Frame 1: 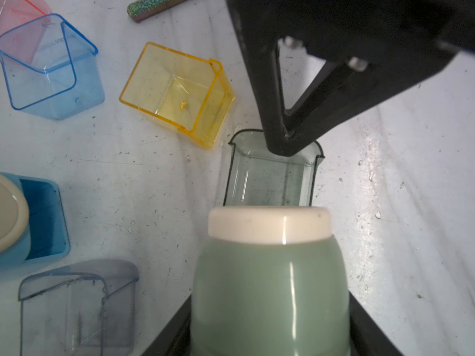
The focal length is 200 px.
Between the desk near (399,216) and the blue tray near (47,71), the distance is 11.5 inches.
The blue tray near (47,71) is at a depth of 7.4 inches.
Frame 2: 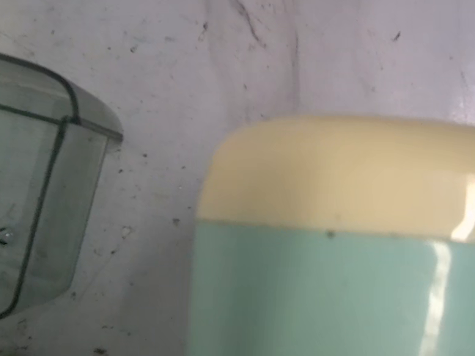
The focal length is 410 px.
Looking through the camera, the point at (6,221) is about 5.2 inches away.
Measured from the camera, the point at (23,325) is 5.0 inches away.
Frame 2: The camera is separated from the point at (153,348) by 4.8 inches.
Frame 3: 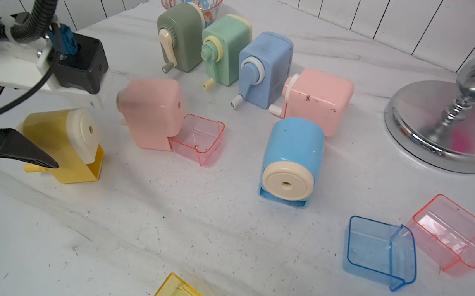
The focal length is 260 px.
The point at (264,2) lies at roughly 25.8 inches from the camera.
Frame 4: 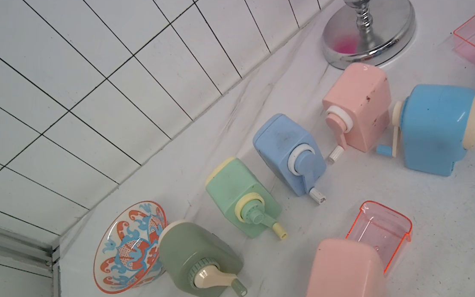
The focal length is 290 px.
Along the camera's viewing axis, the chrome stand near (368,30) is 17.1 inches out.
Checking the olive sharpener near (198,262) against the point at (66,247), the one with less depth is the olive sharpener near (198,262).
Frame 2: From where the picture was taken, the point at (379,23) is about 4.9 inches away.
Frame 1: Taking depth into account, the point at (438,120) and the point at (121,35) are 10.0 inches apart.
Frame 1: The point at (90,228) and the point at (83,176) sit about 1.5 inches from each other.
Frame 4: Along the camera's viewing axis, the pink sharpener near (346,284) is 8.0 inches out.
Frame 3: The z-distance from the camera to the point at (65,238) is 10.8 inches.
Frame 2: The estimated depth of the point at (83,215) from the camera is 4.9 inches.
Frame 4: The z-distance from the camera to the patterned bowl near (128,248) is 17.3 inches.
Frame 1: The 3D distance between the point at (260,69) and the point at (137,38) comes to 6.4 inches.
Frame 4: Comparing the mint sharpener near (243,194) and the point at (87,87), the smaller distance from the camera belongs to the mint sharpener near (243,194).
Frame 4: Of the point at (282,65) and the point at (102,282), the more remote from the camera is the point at (282,65).
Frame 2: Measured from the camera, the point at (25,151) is 5.2 inches away.
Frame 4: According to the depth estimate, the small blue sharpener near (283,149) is 12.4 inches from the camera.
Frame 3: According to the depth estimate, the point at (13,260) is 10.1 inches from the camera.
